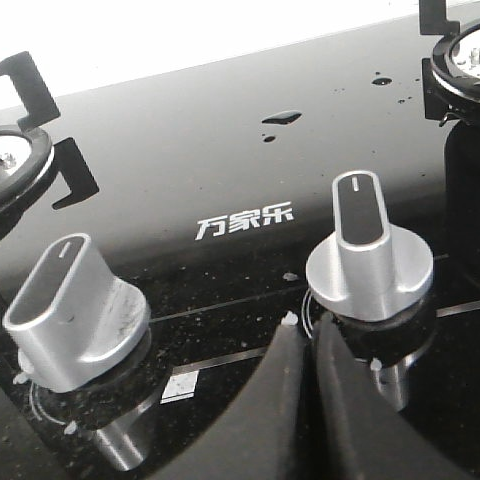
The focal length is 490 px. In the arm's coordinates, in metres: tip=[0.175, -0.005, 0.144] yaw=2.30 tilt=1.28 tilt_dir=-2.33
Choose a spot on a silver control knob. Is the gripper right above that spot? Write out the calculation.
Silver control knob: at (367, 260)
Where the gripper would land: (334, 442)
Offset right in the picture ≈ 0.018 m
Offset up in the picture ≈ 0.034 m
Picture right, in the arm's axes = (cos(yaw), sin(yaw)) = (cos(2.30), sin(2.30)) = (-0.666, 0.746)
Picture up, in the arm's axes = (-sin(yaw), cos(yaw)) = (-0.746, -0.666)
Move = offset right · picture right + offset up · picture up = 0.018 · (-0.666, 0.746) + 0.034 · (-0.746, -0.666) = (-0.037, -0.009) m
Target = tip + move = (0.175, -0.005) + (-0.037, -0.009) = (0.138, -0.014) m
Distance to move = √((-0.037)² + (-0.009)²) = 0.038 m
Lined up (within 0.02 m)? 0.038 ≥ 0.02, so no
